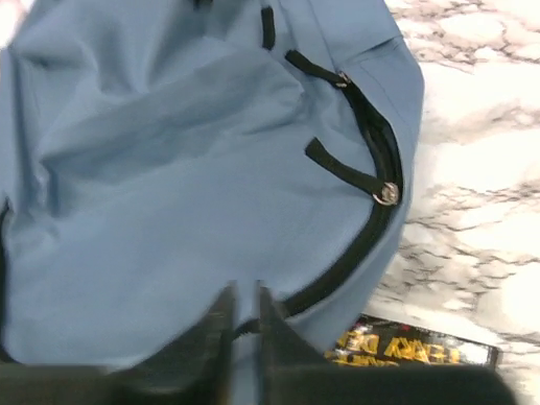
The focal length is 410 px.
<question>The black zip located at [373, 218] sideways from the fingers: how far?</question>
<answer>It comes to 7.1cm right.</answer>
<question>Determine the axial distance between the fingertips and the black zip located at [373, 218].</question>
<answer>Approx. 8.4cm.</answer>
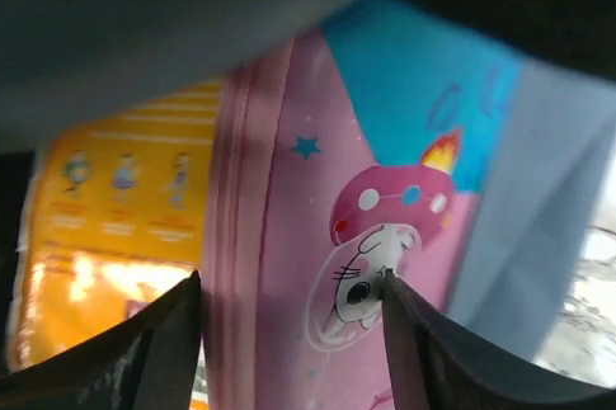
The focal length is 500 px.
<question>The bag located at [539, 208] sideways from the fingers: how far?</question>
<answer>It comes to 10.9cm right.</answer>
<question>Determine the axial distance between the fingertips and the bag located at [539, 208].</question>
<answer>Approx. 6.8cm.</answer>
